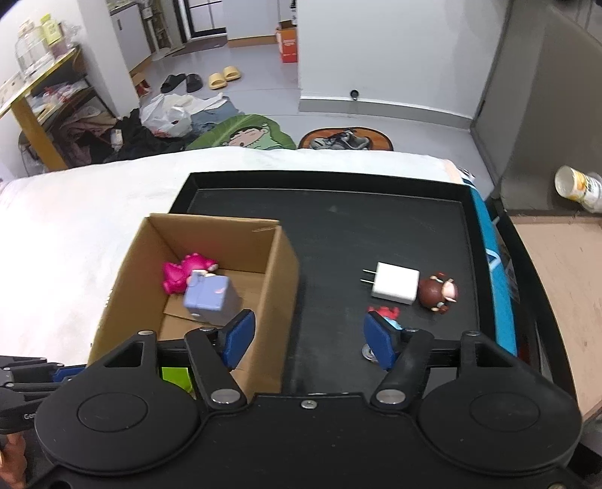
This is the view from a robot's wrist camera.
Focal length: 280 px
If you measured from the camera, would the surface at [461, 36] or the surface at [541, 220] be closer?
the surface at [541, 220]
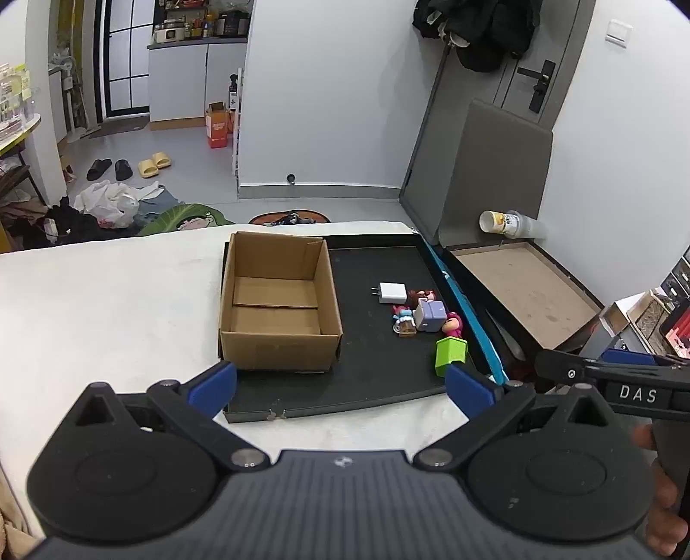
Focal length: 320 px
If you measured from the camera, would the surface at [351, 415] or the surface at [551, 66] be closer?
the surface at [351, 415]
